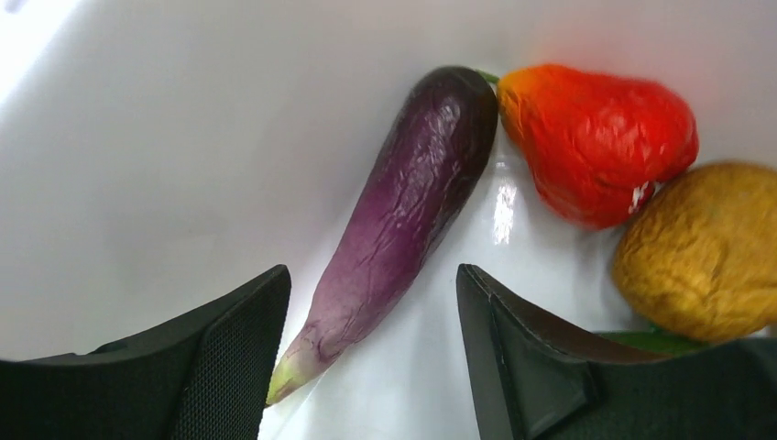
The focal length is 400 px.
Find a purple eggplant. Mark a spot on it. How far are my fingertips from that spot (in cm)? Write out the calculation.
Where the fingertips would meet: pixel (372, 274), depth ≈ 14.9 cm
Purple eggplant: pixel (435, 150), depth ≈ 16.2 cm
Ahead = object depth - fingertip depth = 16.2 - 14.9 = 1.3 cm
Right of the fingertips ≈ 2.5 cm
Down from the fingertips ≈ -4.9 cm
Total distance = sqrt(ahead^2 + right^2 + down^2) = sqrt(1.3^2 + 2.5^2 + (-4.9)^2) = 5.7 cm
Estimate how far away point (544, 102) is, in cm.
14.7
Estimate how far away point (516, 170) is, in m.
0.189
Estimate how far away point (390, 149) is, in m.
0.172
